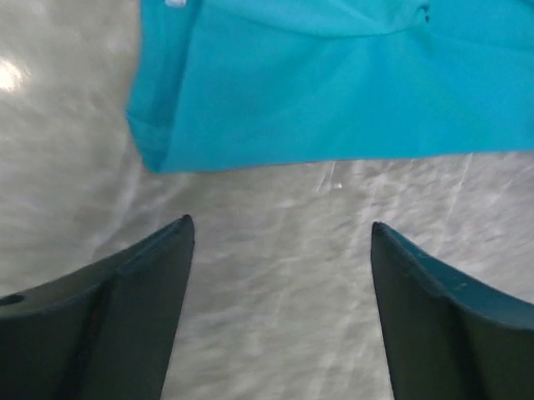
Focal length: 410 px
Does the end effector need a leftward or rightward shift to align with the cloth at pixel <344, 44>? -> Right
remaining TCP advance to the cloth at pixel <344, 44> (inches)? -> 7.0 inches
